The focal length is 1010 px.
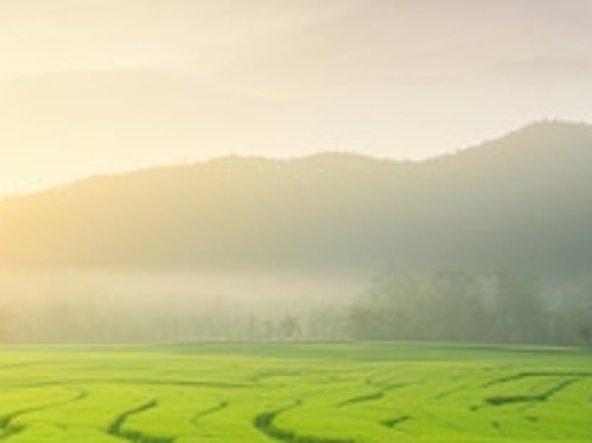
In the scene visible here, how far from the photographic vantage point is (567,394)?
62.9 metres

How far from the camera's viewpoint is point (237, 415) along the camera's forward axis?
41.5 meters

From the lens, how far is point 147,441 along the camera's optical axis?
31655 millimetres

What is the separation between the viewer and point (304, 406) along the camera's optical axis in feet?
155

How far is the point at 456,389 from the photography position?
63047 mm

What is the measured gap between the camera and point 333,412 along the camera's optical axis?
43.4 meters

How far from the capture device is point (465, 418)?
43462 mm

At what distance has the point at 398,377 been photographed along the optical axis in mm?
74910

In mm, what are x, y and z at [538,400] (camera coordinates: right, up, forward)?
(12737, -9850, 57921)

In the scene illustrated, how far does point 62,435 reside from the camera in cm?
3083
